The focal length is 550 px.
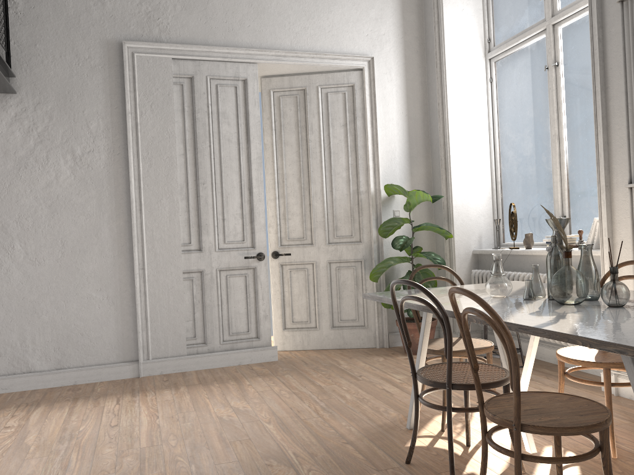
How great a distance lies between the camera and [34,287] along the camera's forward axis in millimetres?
4561

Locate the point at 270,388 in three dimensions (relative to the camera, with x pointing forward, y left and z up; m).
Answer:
(4.19, 0.35, -1.12)

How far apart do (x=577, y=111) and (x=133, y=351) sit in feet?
14.0

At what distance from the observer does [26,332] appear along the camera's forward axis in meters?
4.54

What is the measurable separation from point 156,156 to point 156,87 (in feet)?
2.03

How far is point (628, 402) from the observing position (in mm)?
3446

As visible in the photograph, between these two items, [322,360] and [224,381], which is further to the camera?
[322,360]

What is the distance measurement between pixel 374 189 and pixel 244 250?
4.76ft

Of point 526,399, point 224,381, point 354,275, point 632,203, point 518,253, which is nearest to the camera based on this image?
point 526,399

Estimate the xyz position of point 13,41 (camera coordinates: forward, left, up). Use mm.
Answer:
(4535, 2508, 1658)

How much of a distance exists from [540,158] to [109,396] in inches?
163

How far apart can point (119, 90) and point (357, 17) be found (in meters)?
2.43

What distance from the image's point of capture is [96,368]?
4674 mm

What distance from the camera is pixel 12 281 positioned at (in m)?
4.51

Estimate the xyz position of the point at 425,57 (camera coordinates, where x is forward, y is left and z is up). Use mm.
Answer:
(5729, -1134, 1933)

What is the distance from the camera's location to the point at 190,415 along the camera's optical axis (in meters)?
3.61

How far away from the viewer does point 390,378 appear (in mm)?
4319

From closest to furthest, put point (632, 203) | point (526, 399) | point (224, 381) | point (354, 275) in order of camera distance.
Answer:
point (526, 399) → point (632, 203) → point (224, 381) → point (354, 275)

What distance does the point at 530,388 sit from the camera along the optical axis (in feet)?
12.7

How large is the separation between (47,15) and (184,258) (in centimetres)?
234

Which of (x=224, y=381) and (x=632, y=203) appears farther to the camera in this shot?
(x=224, y=381)

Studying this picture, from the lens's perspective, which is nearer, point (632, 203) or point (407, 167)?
point (632, 203)

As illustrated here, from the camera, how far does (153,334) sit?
485cm
